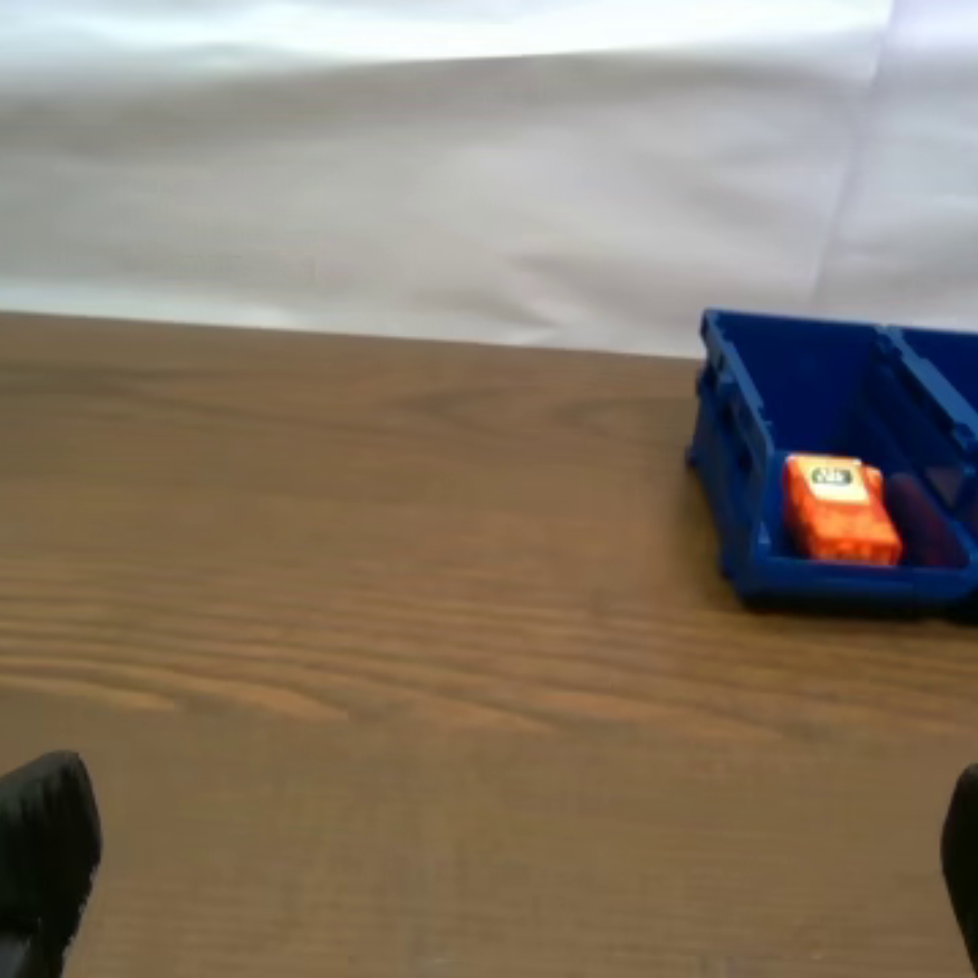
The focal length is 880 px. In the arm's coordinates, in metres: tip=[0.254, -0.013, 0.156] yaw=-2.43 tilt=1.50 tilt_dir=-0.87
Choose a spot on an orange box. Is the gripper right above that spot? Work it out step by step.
Orange box: pixel (832, 512)
Where the gripper would land: below the picture
Error right in the picture: about 0.137 m
Error up in the picture: about 0.263 m
Picture right, in the arm's axes = (cos(yaw), sin(yaw)) = (cos(-2.43), sin(-2.43)) = (-0.757, -0.653)
Picture up, in the arm's axes = (-sin(yaw), cos(yaw)) = (0.653, -0.757)
Move = error right * picture right + error up * picture up = 0.137 * (-0.757, -0.653) + 0.263 * (0.653, -0.757) = (0.068, -0.289) m
New position = tip + move = (0.254, -0.013) + (0.068, -0.289) = (0.322, -0.302) m
Length of the move = sqrt(0.068^2 + (-0.289)^2) = 0.297 m
Lined up (within 0.02 m)? 0.297 >= 0.02, so no
